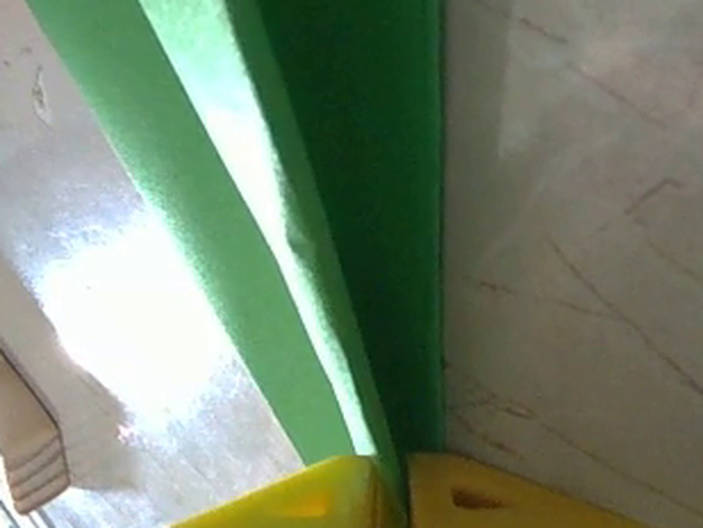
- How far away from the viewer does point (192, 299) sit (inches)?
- 4.9 inches
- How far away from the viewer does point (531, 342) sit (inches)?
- 2.9 inches
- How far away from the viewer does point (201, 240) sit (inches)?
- 4.4 inches
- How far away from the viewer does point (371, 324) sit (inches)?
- 3.2 inches
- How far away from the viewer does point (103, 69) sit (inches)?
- 4.3 inches
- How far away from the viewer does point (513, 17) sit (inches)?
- 2.3 inches
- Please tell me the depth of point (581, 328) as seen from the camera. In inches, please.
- 2.7 inches
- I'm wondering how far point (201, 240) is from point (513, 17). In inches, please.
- 2.4 inches
